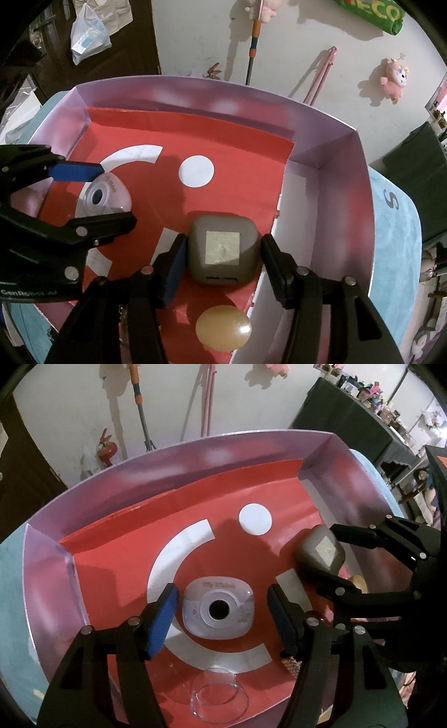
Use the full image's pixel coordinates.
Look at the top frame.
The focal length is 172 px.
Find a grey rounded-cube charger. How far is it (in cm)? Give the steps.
Pixel: (223, 250)
Opposite edges: (187, 250), (259, 250)
Apparent size = 259 - 187 = 72 px
True size: about 4.7 cm
Depth = focal length * true size / apparent size = 172 * 4.7 / 72 = 11.2 cm
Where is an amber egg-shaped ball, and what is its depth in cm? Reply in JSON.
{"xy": [223, 328], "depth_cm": 8.8}
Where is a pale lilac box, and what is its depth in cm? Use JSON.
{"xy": [340, 157], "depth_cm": 11.9}
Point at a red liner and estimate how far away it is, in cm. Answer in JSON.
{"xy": [229, 144], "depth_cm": 15.6}
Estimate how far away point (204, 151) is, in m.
0.156
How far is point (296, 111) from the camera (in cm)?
11.1
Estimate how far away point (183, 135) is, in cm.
15.9
